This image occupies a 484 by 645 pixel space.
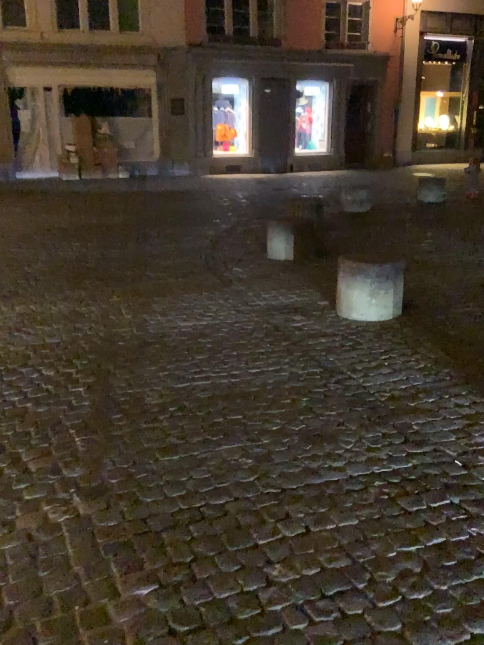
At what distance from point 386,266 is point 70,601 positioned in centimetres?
358

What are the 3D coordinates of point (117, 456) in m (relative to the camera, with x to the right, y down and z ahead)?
(-0.53, 0.57, 2.84)

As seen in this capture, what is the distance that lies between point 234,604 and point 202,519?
46cm

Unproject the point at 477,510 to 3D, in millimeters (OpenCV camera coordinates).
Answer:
(878, 700, 2488)

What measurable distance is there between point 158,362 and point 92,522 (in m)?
1.65

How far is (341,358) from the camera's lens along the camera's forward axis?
405 centimetres

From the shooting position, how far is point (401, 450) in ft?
9.64

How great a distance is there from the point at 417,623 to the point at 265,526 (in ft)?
2.10

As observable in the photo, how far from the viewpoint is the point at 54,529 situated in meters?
2.34

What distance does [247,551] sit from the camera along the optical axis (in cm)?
222

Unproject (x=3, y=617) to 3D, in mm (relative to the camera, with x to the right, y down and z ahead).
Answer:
(-689, 854, 1925)

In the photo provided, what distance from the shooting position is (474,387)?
361cm

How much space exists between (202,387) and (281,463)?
2.95ft

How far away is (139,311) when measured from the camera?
16.3ft

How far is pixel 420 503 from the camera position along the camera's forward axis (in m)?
2.52

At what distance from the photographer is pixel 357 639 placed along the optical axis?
184 cm

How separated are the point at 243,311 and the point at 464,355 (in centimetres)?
165

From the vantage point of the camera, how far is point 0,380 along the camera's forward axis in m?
3.69
